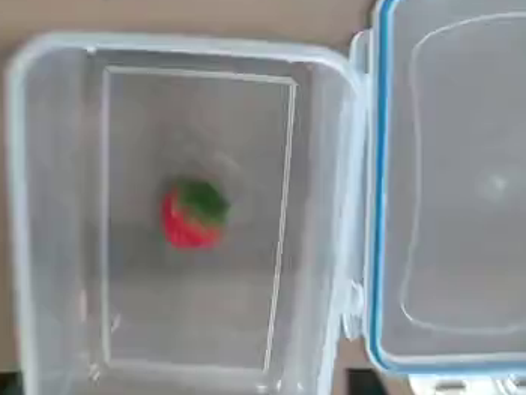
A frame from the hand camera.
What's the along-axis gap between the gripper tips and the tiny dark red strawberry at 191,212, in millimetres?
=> 127 mm.
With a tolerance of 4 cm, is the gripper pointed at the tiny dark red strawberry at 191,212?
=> Yep.
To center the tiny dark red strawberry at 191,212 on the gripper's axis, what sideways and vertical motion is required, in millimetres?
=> Left: 6 mm, up: 21 mm.
